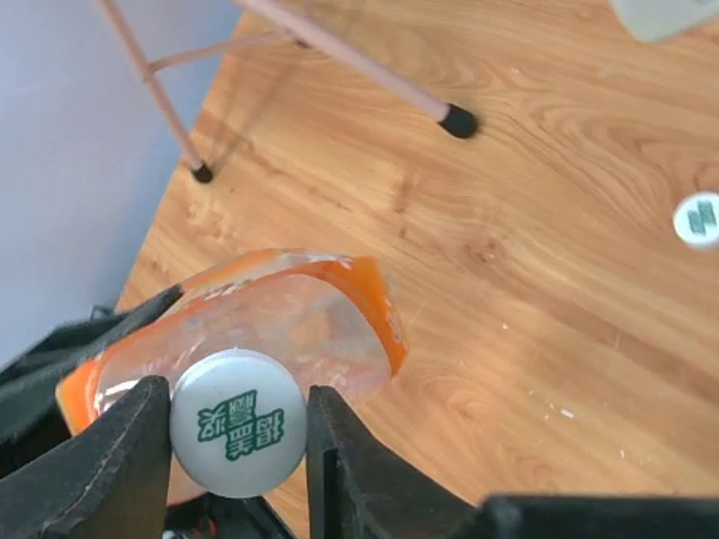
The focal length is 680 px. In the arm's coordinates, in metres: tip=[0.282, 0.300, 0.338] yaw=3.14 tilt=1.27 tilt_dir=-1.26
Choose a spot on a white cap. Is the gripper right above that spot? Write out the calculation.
White cap: pixel (236, 407)
Where the gripper would land: (237, 391)
Gap right in the picture ≈ 0.006 m
Gap up in the picture ≈ -0.004 m
Picture right, in the arm's axes = (cos(yaw), sin(yaw)) = (cos(3.14), sin(3.14)) = (-1.000, 0.002)
Picture up, in the arm's axes = (-sin(yaw), cos(yaw)) = (-0.002, -1.000)
Move = gap right × picture right + gap up × picture up = 0.006 × (-1.000, 0.002) + (-0.004) × (-0.002, -1.000) = (-0.006, 0.004) m
Target = tip + move = (0.282, 0.300) + (-0.006, 0.004) = (0.276, 0.304) m
Length of the move = √((-0.006)² + 0.004²) = 0.007 m
Lined up (within 0.02 m)? 0.007 < 0.02, so yes
